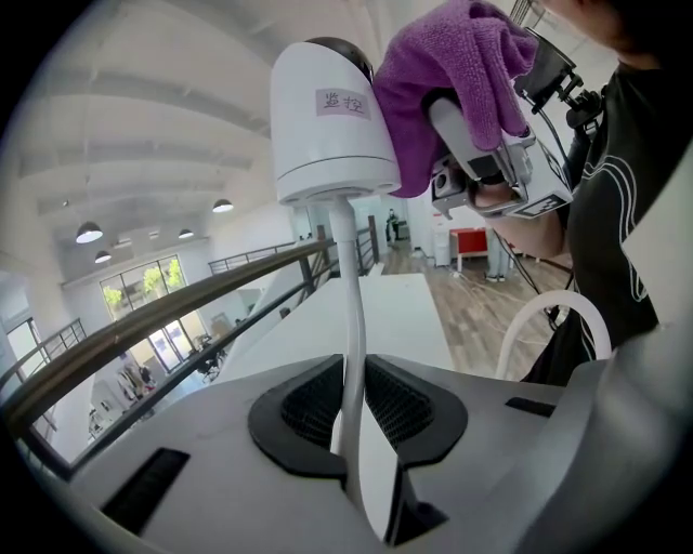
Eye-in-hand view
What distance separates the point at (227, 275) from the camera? The range from the camera to the point at (227, 275) is 23.0 in.
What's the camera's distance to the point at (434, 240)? The camera sees the point at (434, 240) at a depth of 138.0 in.
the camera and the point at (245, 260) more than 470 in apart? no
